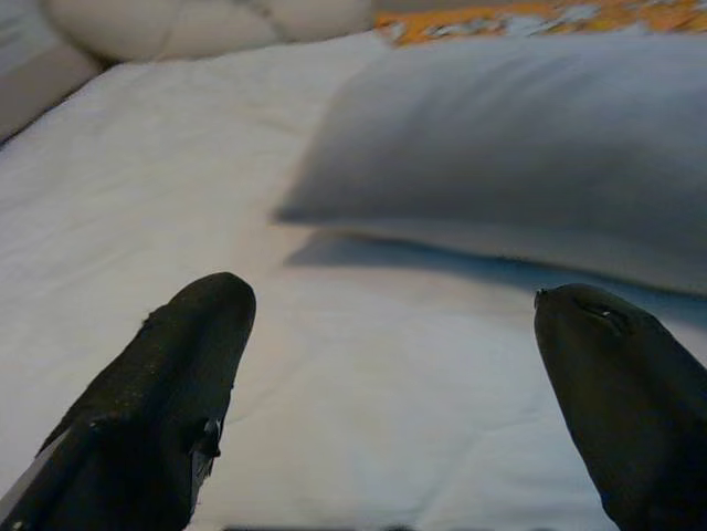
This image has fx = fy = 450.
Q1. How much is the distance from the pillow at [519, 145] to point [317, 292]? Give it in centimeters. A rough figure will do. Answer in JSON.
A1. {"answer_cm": 18}

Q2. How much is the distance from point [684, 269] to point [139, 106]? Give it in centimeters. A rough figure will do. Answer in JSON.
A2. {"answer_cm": 83}

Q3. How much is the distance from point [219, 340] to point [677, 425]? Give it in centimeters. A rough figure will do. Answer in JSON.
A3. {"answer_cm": 7}

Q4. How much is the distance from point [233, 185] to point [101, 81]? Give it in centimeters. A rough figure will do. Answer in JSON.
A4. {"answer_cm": 62}

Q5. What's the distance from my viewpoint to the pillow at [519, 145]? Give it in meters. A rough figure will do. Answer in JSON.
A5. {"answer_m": 0.29}

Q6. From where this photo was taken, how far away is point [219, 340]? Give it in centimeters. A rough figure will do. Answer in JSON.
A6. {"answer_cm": 8}

